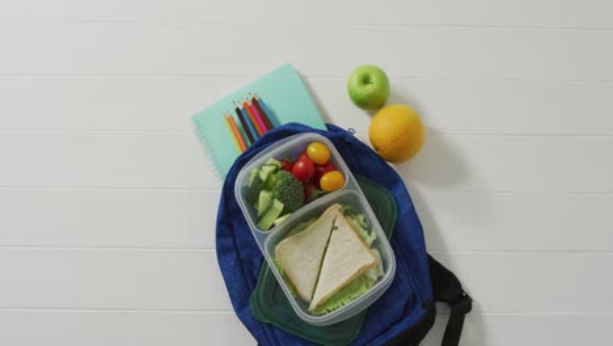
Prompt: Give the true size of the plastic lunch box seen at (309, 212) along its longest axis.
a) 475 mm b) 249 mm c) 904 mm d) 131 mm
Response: b) 249 mm

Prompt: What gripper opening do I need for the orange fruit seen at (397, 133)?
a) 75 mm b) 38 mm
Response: a) 75 mm

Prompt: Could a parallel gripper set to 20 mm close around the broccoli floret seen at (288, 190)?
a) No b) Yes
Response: a) No

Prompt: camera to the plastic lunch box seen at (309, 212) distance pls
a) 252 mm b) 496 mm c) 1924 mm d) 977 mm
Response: d) 977 mm

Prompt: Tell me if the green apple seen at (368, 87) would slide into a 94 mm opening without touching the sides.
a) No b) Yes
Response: b) Yes

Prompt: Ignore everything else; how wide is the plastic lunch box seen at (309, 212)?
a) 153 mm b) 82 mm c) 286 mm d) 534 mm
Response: a) 153 mm

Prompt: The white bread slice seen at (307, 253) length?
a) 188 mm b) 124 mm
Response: b) 124 mm

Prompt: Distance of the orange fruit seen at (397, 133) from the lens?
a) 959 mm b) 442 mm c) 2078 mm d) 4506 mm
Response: a) 959 mm

